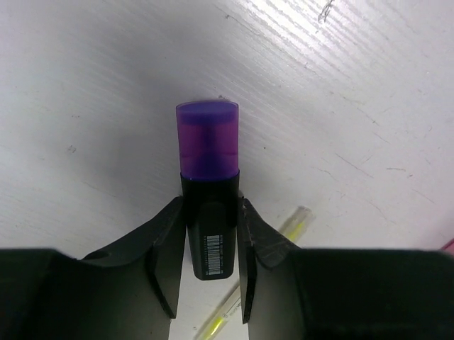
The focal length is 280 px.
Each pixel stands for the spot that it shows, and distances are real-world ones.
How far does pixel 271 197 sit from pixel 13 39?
0.14m

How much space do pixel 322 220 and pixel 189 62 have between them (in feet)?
0.37

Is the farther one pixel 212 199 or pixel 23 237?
pixel 23 237

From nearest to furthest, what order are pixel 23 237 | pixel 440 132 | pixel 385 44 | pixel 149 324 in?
pixel 149 324
pixel 385 44
pixel 440 132
pixel 23 237

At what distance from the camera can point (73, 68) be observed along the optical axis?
11.5 cm

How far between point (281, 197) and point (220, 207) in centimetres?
3.8

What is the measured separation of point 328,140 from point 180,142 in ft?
0.24

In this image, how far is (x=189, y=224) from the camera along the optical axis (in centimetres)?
14.4

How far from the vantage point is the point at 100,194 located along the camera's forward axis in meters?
0.15

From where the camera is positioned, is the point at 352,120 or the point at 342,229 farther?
the point at 342,229

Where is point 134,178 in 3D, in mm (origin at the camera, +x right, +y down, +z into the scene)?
(-44, 3, 142)

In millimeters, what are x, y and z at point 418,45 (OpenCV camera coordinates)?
(84, -54, 117)

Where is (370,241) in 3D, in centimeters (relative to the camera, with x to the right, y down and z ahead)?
(9.4, 4.4, 17.4)

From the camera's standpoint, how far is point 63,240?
0.527 ft

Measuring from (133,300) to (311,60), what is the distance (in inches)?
4.42

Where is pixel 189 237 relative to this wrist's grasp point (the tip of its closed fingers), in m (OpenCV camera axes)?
(-0.012, 0.019, 0.003)

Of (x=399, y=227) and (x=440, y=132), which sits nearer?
(x=440, y=132)

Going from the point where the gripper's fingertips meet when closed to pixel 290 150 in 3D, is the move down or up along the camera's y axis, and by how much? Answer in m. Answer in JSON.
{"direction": "up", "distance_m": 0.027}

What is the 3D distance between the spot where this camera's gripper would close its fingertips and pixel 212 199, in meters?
0.02

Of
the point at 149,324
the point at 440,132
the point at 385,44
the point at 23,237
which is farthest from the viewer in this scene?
the point at 23,237

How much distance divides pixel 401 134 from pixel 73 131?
159 millimetres

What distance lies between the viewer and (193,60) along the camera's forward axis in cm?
11.6

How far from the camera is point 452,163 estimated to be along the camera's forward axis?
148 millimetres

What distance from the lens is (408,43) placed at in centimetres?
11.6

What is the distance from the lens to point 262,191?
15.1 cm

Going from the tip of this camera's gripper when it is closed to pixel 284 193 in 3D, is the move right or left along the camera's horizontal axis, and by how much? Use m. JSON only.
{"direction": "right", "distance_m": 0.039}

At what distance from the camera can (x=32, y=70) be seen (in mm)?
115
